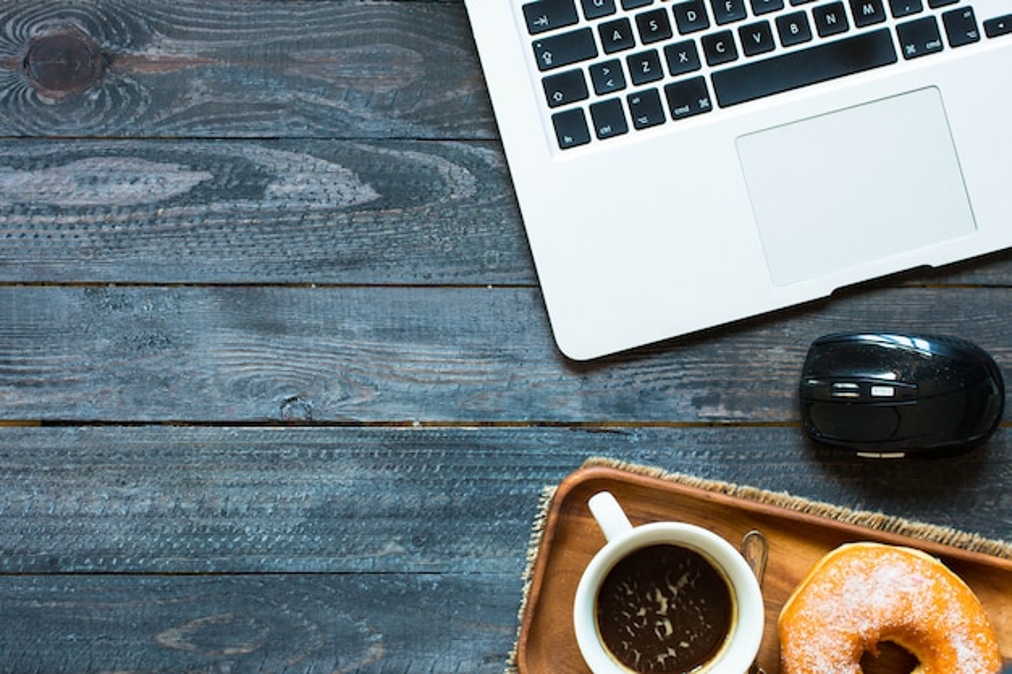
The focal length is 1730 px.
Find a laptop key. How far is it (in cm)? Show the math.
Position in the image: (804, 67)
Opposite edges: (713, 89), (893, 46)
Size in the image = √((893 - 713)² + (89 - 46)²) = 185 px
True size ≈ 9.2 cm
Distance from the camera = focal length × true size / size in the image = 1730 × 9.2 / 185 = 86.0 cm
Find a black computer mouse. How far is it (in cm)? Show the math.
Position in the image: (899, 393)
Opposite edges: (801, 390), (1004, 398)
Size in the image = √((1004 - 801)² + (398 - 390)²) = 203 px
True size ≈ 10.1 cm
Distance from the camera = focal length × true size / size in the image = 1730 × 10.1 / 203 = 86.1 cm
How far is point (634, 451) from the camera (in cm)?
90.4
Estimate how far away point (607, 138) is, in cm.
85.9
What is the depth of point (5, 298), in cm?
90.5
